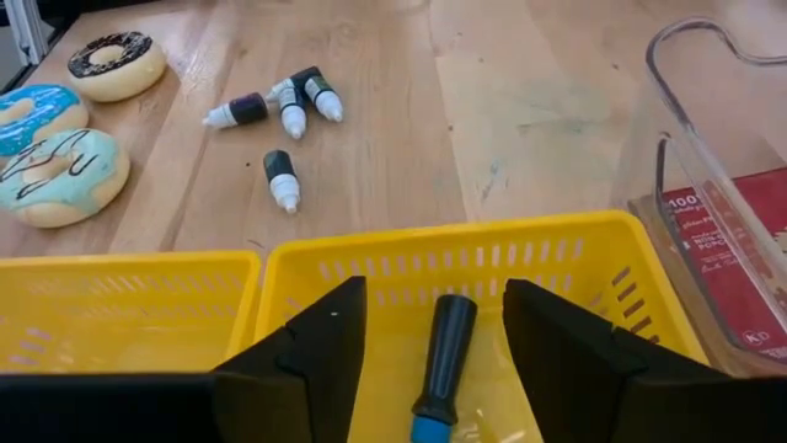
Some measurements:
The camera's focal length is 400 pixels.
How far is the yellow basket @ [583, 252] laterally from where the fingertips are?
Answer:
6.9cm to the right.
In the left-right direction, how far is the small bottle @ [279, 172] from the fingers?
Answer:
Approximately 8.6cm to the left.
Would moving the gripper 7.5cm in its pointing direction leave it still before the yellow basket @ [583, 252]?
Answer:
no
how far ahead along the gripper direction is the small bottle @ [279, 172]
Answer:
Roughly 15.7cm ahead of the tips.
